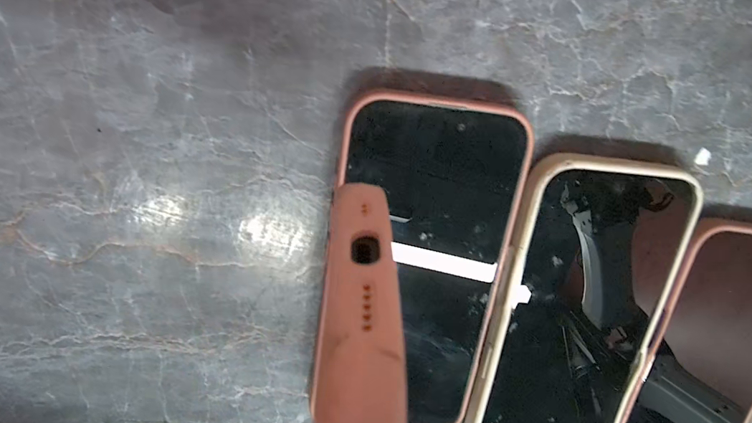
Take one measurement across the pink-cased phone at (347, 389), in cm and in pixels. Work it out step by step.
True size ≈ 1.3 cm
Edge pixels: (314, 389), (406, 390)
Size in pixels = √((406 - 314)² + (390 - 389)²) = 92 px
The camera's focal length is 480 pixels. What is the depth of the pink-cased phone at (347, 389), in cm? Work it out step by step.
Distance from the camera = focal length × true size / size in pixels = 480 × 1.3 / 92 = 6.8 cm
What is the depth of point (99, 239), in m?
0.192
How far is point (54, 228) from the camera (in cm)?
18.8
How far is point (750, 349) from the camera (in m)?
0.236
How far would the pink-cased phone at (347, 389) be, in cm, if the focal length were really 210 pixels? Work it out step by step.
Distance from the camera = focal length × true size / size in pixels = 210 × 1.3 / 92 = 3.0 cm
